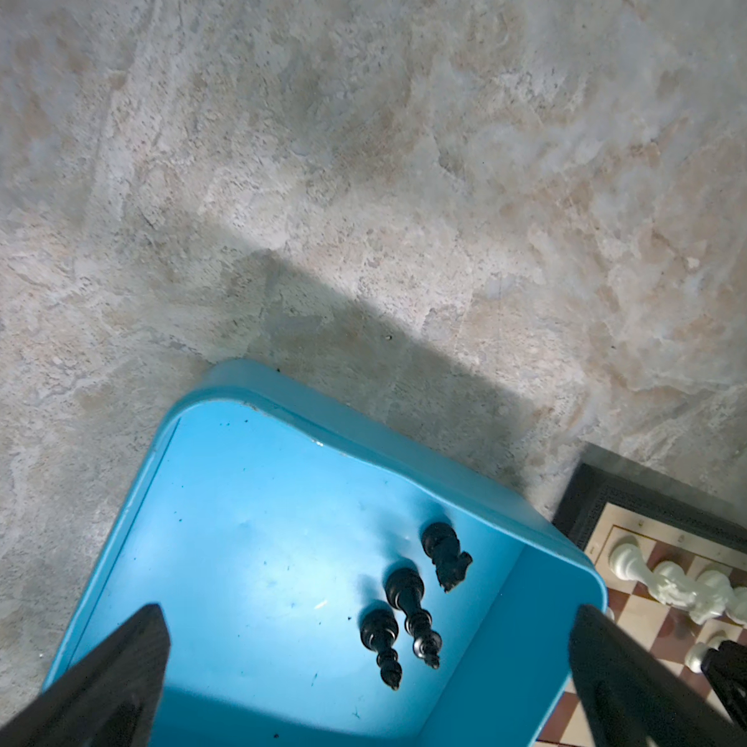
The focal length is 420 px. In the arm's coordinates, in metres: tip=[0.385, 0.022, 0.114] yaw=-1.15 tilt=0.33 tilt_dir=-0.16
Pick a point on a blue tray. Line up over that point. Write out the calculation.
Blue tray: at (282, 499)
Where the gripper would land: (321, 458)
Error right in the image: about -0.019 m
Error up in the image: about -0.017 m
Image right, in the arm's axes = (cos(yaw), sin(yaw)) = (cos(-1.15), sin(-1.15)) = (0.408, -0.913)
Image up, in the arm's axes = (-sin(yaw), cos(yaw)) = (0.913, 0.408)
Move = error right * image right + error up * image up = -0.019 * (0.408, -0.913) + (-0.017) * (0.913, 0.408) = (-0.023, 0.010) m
Goal = tip + move = (0.385, 0.022) + (-0.023, 0.010) = (0.362, 0.032) m
Distance to move = sqrt((-0.023)^2 + 0.010^2) = 0.025 m
Lined up before moving (within 0.02 m)? 0.025 >= 0.02, so no
